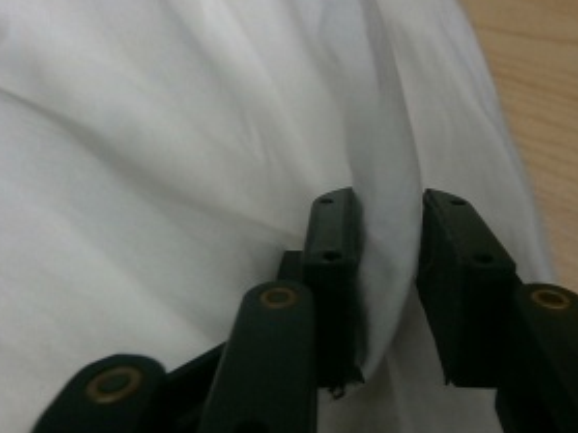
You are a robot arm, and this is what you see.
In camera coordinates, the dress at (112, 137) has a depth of 12 cm.
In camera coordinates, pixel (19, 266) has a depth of 11 cm.
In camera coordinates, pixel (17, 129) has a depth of 12 cm.
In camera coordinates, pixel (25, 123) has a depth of 12 cm.
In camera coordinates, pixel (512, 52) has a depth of 14 cm.
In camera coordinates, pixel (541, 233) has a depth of 11 cm.
